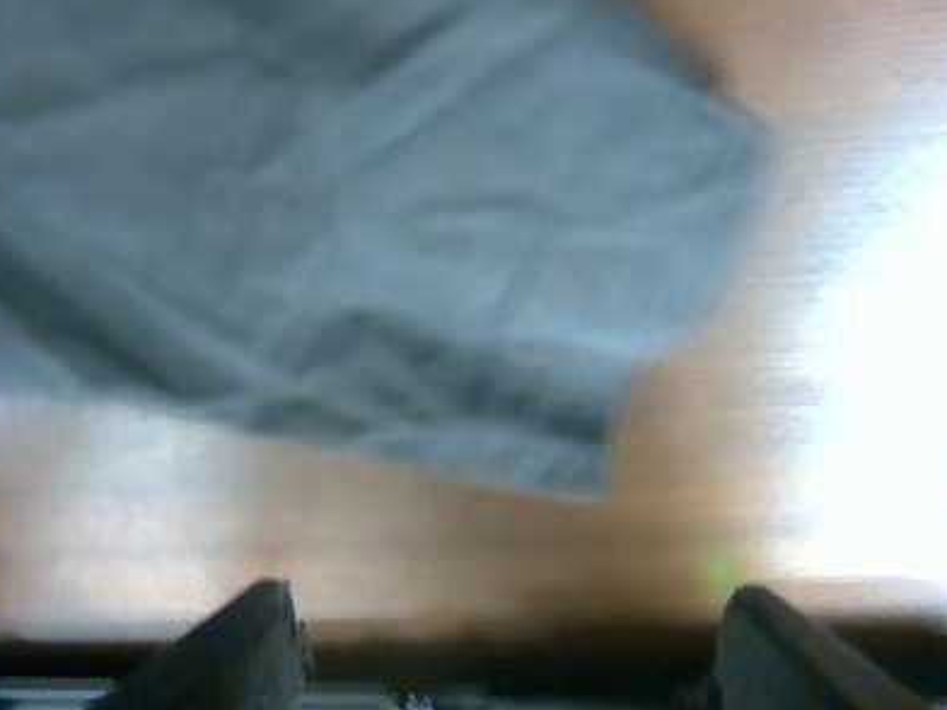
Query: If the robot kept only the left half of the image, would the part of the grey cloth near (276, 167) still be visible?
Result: yes
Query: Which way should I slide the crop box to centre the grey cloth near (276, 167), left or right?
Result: left
